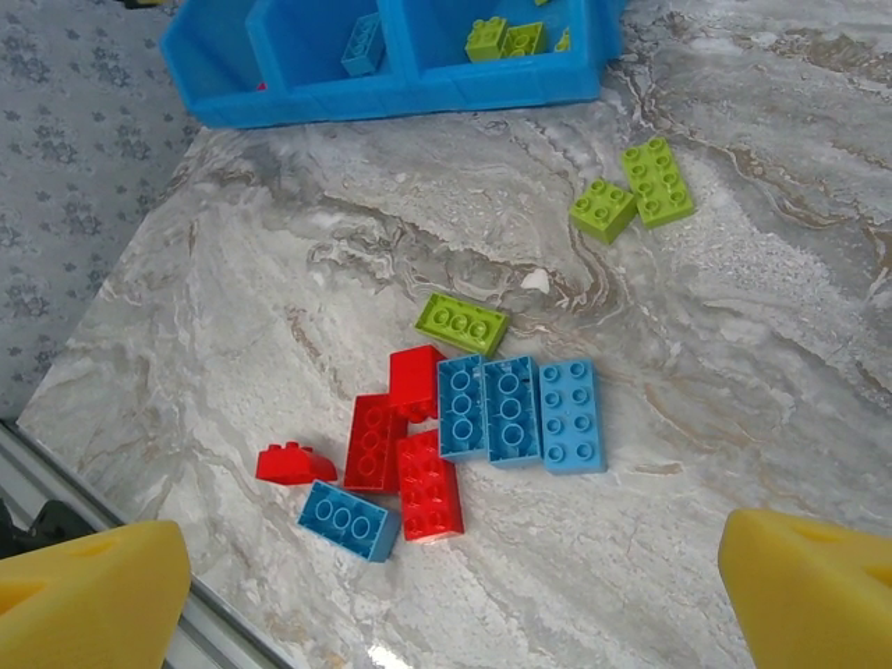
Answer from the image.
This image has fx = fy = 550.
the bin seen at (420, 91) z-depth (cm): 44.9
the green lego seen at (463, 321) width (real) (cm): 3.2
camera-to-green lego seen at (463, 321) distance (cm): 38.3
